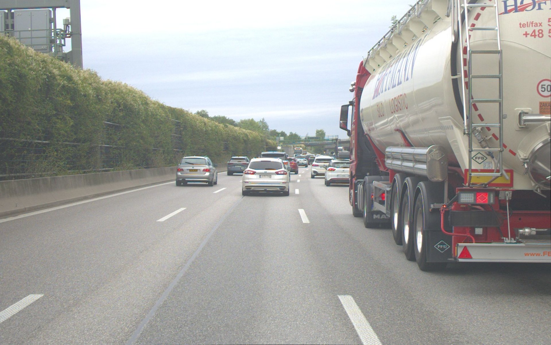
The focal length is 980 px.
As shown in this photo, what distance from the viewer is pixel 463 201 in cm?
1164

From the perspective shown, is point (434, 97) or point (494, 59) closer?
point (494, 59)

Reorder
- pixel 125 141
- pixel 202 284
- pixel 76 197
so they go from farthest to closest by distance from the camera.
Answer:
pixel 125 141 > pixel 76 197 > pixel 202 284

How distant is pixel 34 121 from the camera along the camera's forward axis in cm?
2877

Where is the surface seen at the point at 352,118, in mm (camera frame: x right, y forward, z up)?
(1984, 24857, 1280)

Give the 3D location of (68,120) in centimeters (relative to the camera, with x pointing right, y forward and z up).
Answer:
(-684, 3276, 162)

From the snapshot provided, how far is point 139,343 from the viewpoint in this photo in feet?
26.7

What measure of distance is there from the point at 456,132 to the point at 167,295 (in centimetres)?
406

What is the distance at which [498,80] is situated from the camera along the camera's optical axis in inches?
387

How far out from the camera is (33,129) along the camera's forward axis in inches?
1122

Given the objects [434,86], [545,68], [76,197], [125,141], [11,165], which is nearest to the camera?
[545,68]

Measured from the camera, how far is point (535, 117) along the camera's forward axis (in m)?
9.62

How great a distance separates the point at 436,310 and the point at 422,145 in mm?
5473

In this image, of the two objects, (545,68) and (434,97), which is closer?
(545,68)

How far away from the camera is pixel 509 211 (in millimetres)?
9920

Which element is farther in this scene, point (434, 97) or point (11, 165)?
point (11, 165)

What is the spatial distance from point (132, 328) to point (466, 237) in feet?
11.9

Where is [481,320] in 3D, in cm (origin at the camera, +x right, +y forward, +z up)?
(203, 959, -146)

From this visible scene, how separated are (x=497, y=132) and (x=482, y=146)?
1188mm

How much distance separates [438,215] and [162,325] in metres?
4.64

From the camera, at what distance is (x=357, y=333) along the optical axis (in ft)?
28.0

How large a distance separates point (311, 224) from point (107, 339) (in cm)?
1363

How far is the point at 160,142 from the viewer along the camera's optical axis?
5399cm
